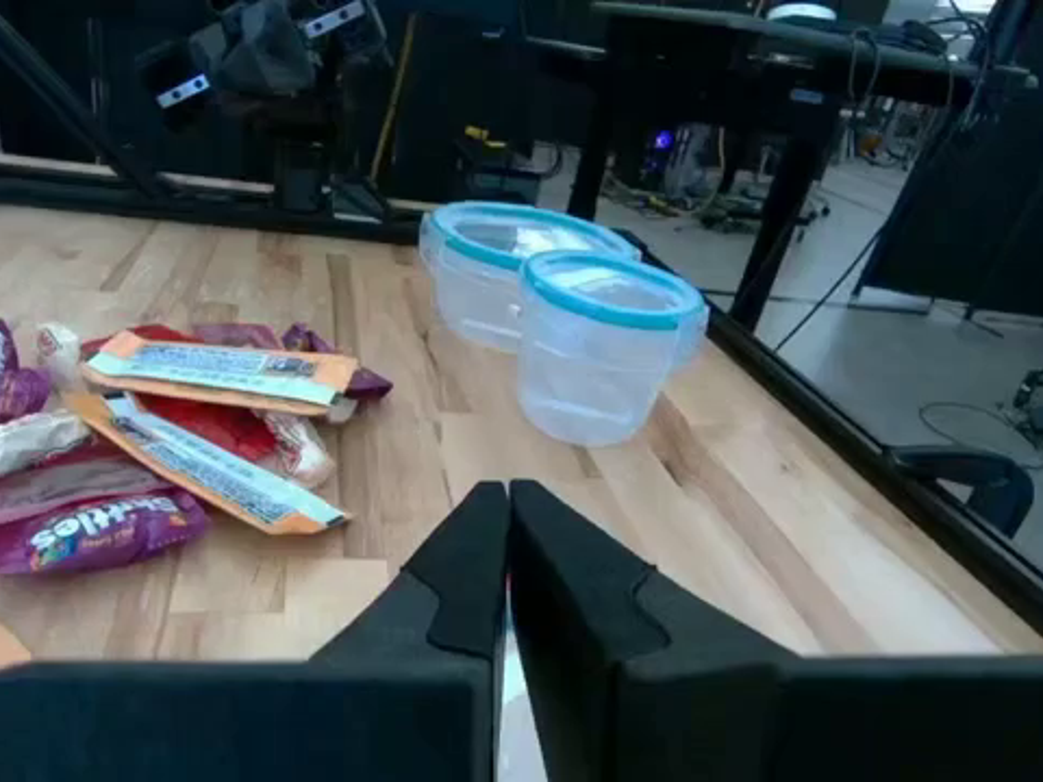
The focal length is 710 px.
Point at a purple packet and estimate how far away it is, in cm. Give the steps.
Pixel: (107, 533)
Endpoints: (90, 503), (101, 568)
Span in the image = √((101 - 90)² + (568 - 503)²) = 66 px
True span ≈ 2.7 cm
Depth = focal length × true span / span in the image = 710 × 2.7 / 66 = 29.0 cm
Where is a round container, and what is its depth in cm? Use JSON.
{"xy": [613, 318], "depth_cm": 36.6}
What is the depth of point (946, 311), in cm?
359.1
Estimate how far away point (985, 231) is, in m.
3.096
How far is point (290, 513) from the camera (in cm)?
32.1
